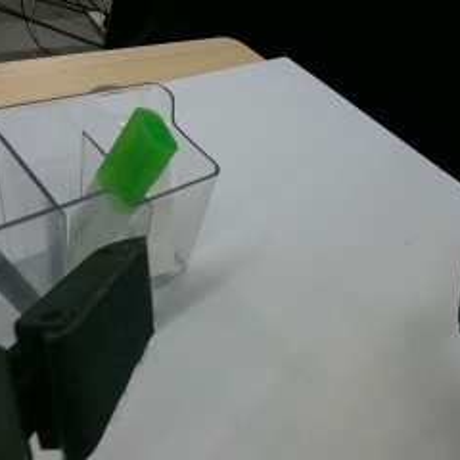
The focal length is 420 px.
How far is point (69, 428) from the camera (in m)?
0.067
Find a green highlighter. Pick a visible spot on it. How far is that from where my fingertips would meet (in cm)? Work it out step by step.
Where the fingertips would meet: at (309, 257), depth ≈ 11.4 cm
Green highlighter: at (146, 146), depth ≈ 16.5 cm
Ahead = object depth - fingertip depth = 16.5 - 11.4 = 5.1 cm
Right of the fingertips ≈ -6.0 cm
Down from the fingertips ≈ -4.1 cm
Straight-line distance = √(ahead² + right² + down²) = √(5.1² + (-6.0)² + (-4.1)²) = 8.9 cm
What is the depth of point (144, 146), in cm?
16.5
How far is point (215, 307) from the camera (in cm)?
26.2
